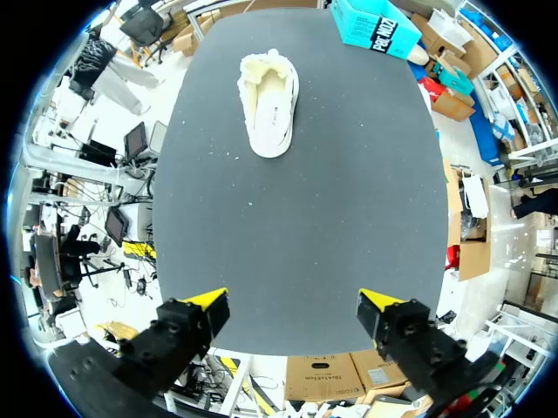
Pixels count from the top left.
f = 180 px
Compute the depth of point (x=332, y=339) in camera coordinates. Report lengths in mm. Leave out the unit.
321

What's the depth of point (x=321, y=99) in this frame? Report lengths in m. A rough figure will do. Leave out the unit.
0.33

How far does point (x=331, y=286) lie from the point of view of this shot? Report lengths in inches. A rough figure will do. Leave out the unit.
13

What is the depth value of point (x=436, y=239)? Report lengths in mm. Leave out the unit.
319

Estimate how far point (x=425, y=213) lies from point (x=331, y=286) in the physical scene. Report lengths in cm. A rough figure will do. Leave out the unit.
26

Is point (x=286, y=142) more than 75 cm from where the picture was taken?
No.

